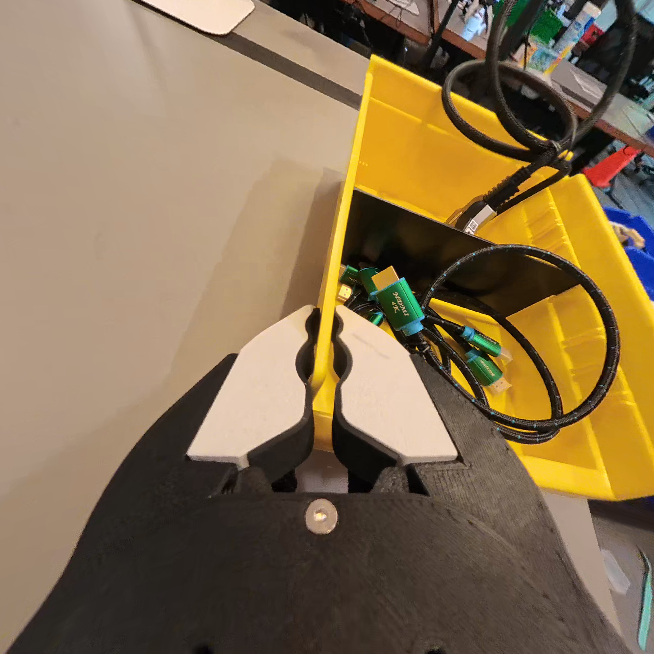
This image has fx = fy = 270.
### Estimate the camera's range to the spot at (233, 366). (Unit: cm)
Depth: 9.0 cm.

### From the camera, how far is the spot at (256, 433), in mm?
The spot at (256, 433) sits about 69 mm away.

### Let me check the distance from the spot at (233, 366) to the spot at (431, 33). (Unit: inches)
Looks like 71.1 in.

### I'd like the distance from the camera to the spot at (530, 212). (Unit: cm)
26.5 cm from the camera.

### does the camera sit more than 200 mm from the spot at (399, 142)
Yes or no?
Yes.

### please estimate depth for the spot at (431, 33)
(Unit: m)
It's about 1.219 m away.

